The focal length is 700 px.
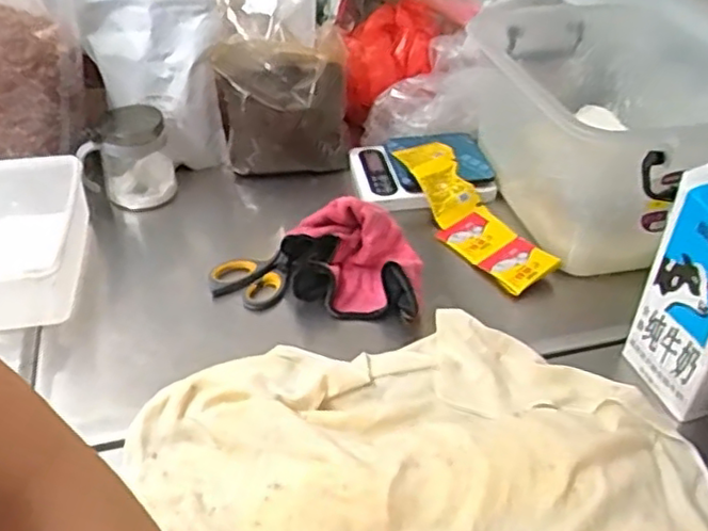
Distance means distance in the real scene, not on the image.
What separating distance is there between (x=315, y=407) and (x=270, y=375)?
0.186 ft

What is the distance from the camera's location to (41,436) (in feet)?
0.942

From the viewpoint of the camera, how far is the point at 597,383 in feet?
2.055

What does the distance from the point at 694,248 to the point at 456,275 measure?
10.76 inches

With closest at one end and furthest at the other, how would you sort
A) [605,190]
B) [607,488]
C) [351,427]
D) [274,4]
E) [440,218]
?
[607,488] → [351,427] → [605,190] → [440,218] → [274,4]

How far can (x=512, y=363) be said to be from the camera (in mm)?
671

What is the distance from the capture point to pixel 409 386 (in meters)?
0.648

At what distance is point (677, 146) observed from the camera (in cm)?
61.8

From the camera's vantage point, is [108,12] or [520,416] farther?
[108,12]

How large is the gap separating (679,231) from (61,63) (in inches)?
27.23

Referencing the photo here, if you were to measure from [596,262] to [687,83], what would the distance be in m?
0.278

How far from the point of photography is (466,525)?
20.47 inches

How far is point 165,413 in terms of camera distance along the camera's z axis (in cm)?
61.5

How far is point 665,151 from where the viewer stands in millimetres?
626

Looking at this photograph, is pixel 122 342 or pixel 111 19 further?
pixel 111 19

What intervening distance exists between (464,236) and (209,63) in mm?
413

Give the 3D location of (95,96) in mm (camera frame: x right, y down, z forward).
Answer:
(-335, -219, 902)

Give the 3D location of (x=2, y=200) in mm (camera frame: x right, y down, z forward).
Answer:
(-429, -79, 850)

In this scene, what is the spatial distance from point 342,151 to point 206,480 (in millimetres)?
506

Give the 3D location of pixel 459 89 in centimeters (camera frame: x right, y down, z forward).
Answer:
(13.9, -23.4, 92.5)

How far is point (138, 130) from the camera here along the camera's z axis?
0.877m

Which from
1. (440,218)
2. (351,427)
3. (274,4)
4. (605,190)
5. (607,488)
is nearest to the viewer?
(607,488)

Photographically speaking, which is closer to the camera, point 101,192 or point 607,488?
point 607,488
